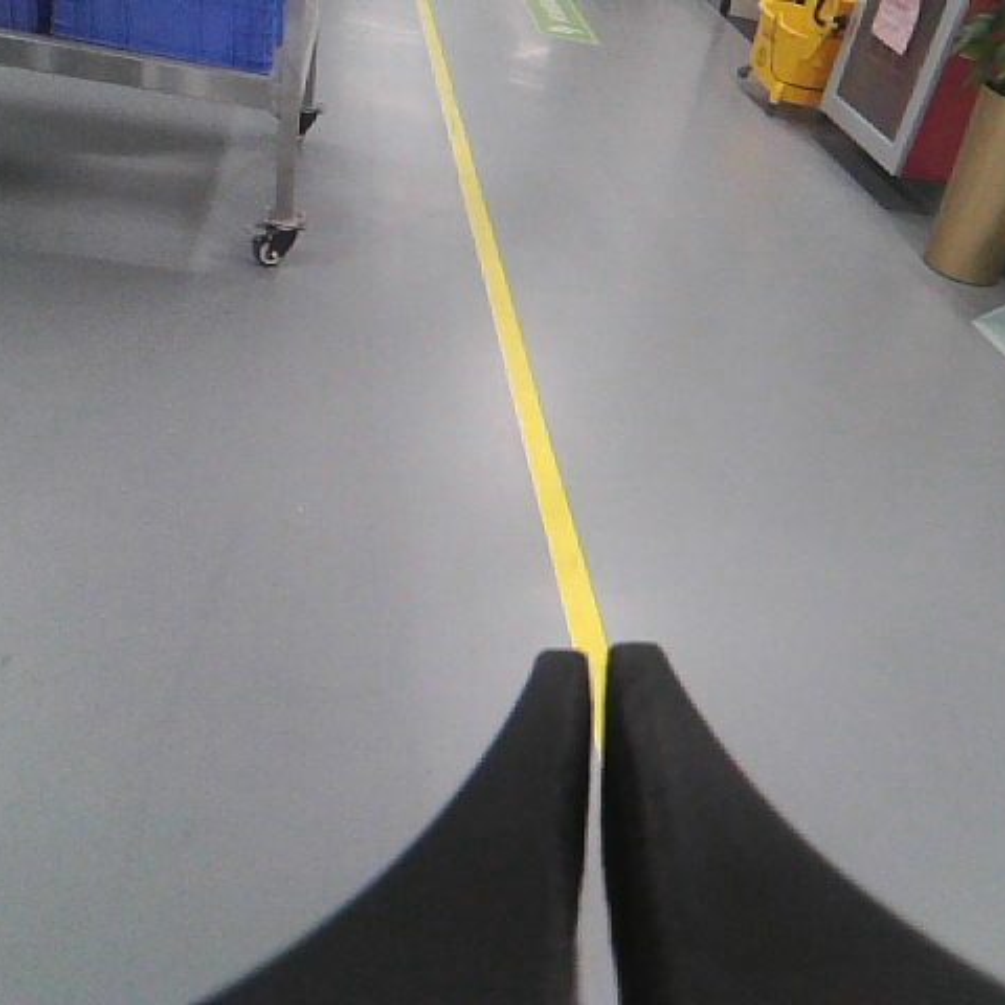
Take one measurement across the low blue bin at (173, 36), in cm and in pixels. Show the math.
Real size ≈ 40.8 cm
Edges: (59, 36), (281, 36)
Size in the image = 281 - 59 = 222 px
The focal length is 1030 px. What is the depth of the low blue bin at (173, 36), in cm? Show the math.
Depth = focal length · real size / size in the image = 1030 · 40.8 / 222 = 189.3 cm
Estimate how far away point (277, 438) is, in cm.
174.7
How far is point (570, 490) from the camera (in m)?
1.819
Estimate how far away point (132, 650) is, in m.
1.327
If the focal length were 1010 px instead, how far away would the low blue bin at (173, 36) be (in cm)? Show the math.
Depth = focal length · real size / size in the image = 1010 · 40.8 / 222 = 185.6 cm
